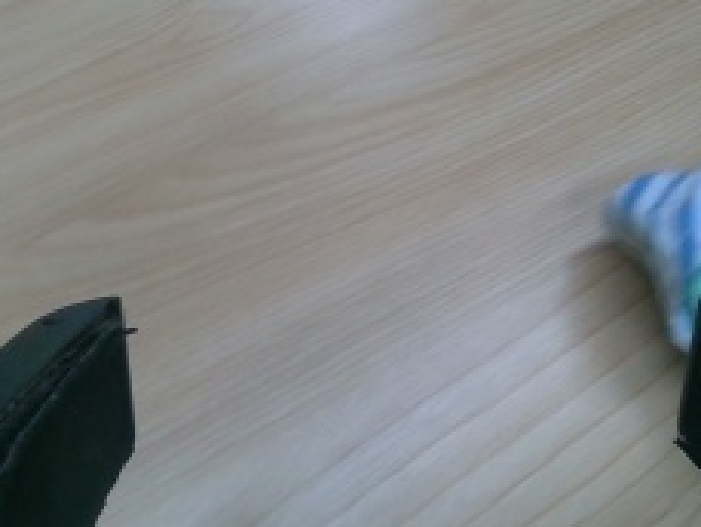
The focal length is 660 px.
point <469, 292> z-depth	18.7 cm
point <665, 332> vs point <463, 7> farther	point <463, 7>
point <665, 332> distance from point <463, 7>	13.4 cm
depth to point <528, 68>	23.1 cm
point <255, 231> to point <674, 102> straight line	14.7 cm
point <674, 102> distance from viewpoint	22.6 cm
